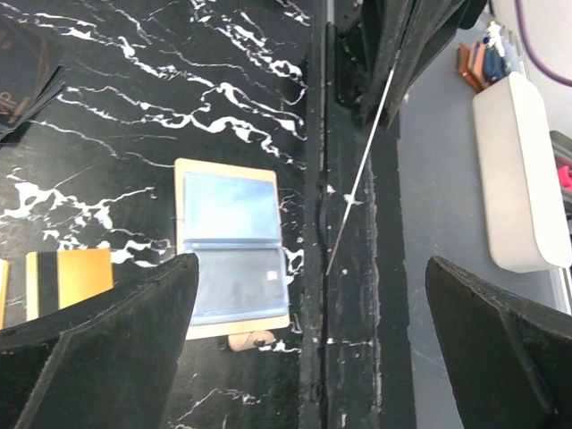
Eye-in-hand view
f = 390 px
Which one's nearer, point (275,334) or point (248,63)?
Answer: Point (275,334) is the nearer one.
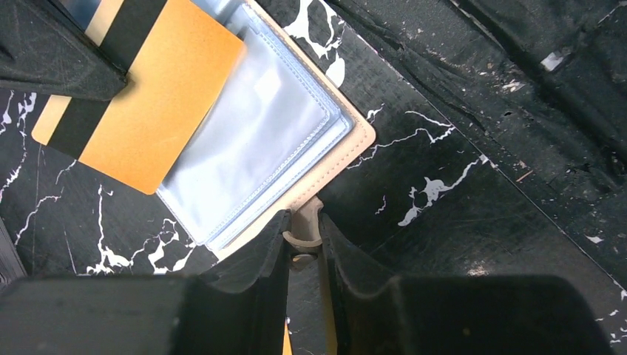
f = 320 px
Which one's nearer, point (314,280) or point (169,85)?
Answer: Point (169,85) is the nearer one.
